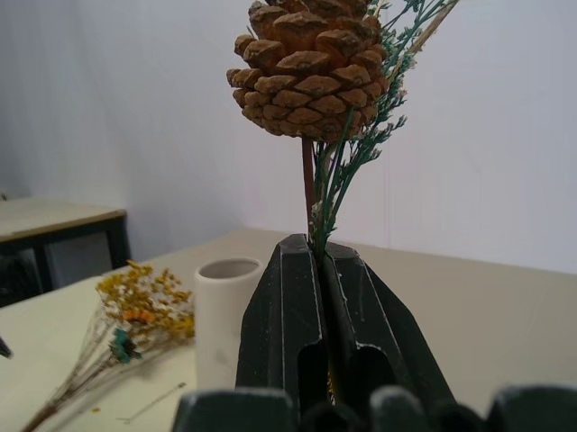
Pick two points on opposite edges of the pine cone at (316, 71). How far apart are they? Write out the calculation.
Physical size ≈ 4.1 cm
Edges: (229, 71), (381, 71)
Apparent size = 381 - 229 = 152 px
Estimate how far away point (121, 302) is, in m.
0.409
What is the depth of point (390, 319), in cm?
6.5
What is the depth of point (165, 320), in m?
0.424
